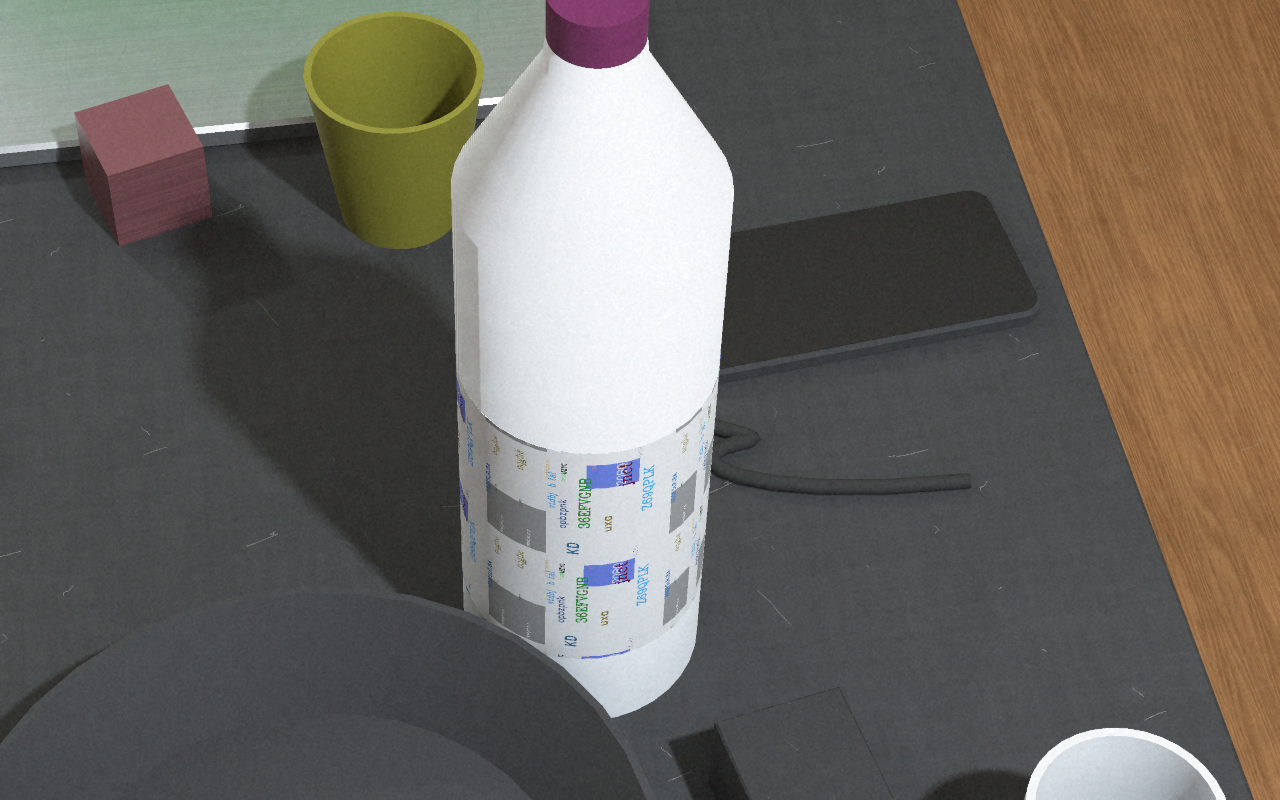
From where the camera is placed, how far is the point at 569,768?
924mm

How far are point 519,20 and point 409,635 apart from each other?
35.9 centimetres

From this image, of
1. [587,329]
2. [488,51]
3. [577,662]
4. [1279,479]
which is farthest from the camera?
[1279,479]

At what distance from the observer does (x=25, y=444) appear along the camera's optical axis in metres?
1.04

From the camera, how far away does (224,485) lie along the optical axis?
3.380ft

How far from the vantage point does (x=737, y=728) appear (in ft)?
3.00

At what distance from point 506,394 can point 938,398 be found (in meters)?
0.29

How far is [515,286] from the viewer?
0.80 metres

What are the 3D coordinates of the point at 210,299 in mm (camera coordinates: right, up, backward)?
(-179, 42, -1094)

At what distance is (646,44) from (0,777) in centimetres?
34.3

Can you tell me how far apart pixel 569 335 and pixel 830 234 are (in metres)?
0.34

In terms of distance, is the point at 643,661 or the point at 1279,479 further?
the point at 1279,479

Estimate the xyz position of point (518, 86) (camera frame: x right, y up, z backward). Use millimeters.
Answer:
(-36, 94, -787)

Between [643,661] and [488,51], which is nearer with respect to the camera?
[643,661]

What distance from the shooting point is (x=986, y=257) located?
1113 mm

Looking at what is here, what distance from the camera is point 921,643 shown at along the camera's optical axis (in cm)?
99.2

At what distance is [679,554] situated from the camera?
0.91 meters
